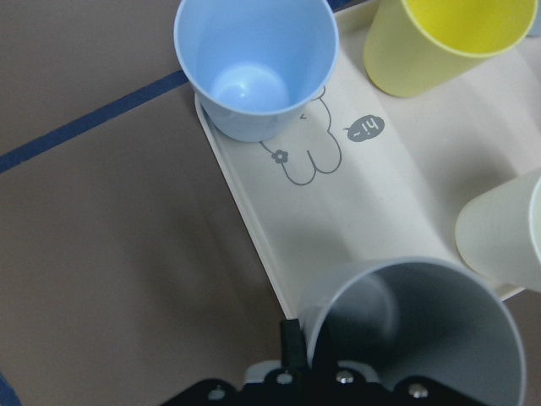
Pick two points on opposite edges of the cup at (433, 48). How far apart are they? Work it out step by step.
Physical size: about 8.9 cm
Edges: (364, 48), (510, 48)
Apparent size = 510 - 364 = 146 px
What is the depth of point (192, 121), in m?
0.257
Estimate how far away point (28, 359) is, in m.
0.227
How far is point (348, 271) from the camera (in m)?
0.179
